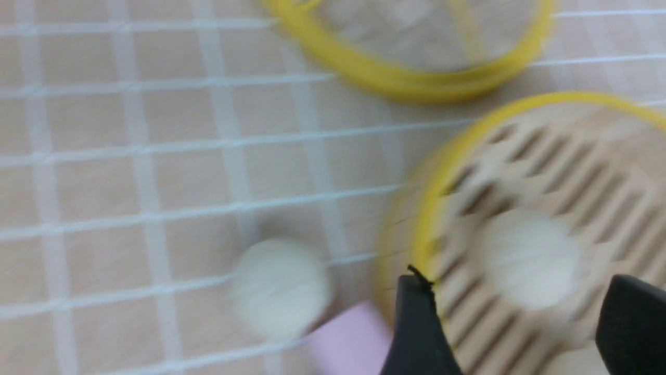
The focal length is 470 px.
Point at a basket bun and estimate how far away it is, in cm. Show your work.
Location: (528, 258)
Edges: (504, 296), (559, 220)
Span in pixels = sqrt((559 - 504)^2 + (296 - 220)^2) = 94 px
Physical span: about 4.7 cm
Depth = focal length * physical span / span in pixels = 470 * 4.7 / 94 = 23.5 cm
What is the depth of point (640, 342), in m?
0.100
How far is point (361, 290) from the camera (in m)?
0.263
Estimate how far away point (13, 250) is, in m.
0.229
